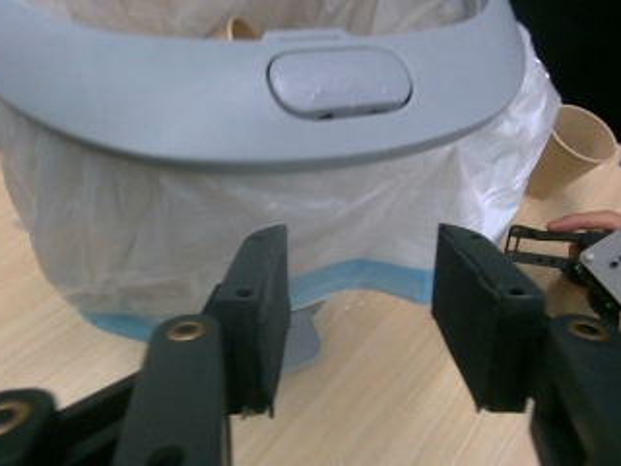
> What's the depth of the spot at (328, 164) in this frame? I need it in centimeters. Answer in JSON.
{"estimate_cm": 10.8}
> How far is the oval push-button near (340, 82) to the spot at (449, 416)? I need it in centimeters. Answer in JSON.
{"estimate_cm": 29.4}
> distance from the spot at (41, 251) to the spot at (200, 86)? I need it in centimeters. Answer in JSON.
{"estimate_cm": 7.2}
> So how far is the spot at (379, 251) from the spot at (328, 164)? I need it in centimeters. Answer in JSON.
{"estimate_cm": 6.6}
